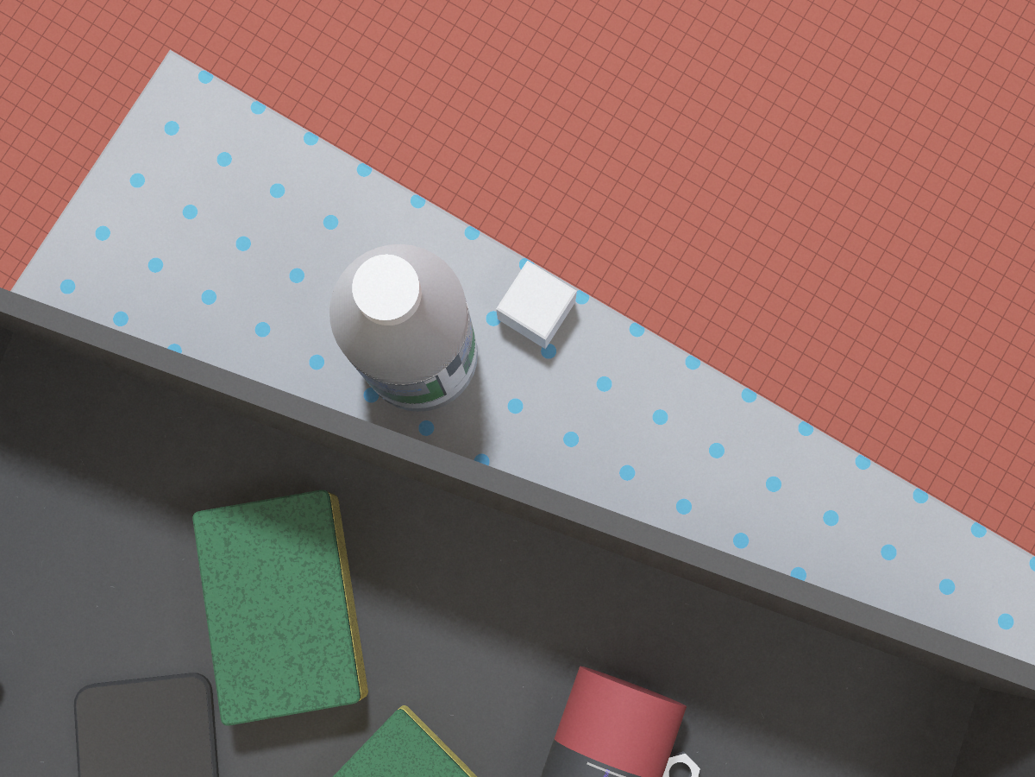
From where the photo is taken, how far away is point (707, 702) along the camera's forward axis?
772 millimetres

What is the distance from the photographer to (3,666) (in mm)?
781

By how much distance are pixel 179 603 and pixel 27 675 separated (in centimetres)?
9.3

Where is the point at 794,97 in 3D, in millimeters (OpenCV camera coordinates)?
(353, -369, 1784)

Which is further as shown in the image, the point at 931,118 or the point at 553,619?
the point at 931,118

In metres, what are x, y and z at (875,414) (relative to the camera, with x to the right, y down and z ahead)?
(0.440, 0.032, 1.726)

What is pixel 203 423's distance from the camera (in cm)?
79.8

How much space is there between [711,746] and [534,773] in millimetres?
99

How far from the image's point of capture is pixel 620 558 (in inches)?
30.86

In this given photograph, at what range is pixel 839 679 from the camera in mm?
773

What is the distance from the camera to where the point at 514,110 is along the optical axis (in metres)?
1.788

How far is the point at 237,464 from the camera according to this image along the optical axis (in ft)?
2.607

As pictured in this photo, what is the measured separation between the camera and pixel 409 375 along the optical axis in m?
0.674

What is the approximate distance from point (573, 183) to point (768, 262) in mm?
264

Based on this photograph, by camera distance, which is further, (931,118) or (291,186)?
(931,118)

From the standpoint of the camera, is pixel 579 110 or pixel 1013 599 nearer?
pixel 1013 599

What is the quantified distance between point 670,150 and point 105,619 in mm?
1163

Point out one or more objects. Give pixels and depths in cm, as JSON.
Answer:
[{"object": "sponge", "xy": [279, 607], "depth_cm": 74.4}]
